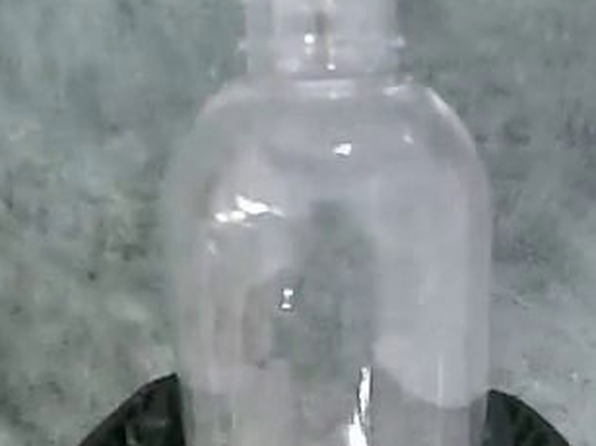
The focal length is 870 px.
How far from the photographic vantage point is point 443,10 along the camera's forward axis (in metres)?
0.150

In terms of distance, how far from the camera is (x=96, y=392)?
0.512ft

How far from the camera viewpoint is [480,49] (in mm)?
152

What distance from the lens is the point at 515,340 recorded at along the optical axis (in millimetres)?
161

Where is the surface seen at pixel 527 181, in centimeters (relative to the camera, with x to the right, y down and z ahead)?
(4.2, -0.8, 15.7)

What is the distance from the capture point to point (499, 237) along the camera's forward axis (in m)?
0.158

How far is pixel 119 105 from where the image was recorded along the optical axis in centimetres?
14.9

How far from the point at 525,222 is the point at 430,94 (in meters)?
0.030

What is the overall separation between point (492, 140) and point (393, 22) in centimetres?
2.8

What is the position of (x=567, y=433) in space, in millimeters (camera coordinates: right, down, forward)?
(53, 41, 166)

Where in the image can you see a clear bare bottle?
(325,235)

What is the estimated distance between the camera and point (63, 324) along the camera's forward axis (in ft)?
0.503

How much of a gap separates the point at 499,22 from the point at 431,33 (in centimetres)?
1.2

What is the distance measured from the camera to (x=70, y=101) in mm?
148
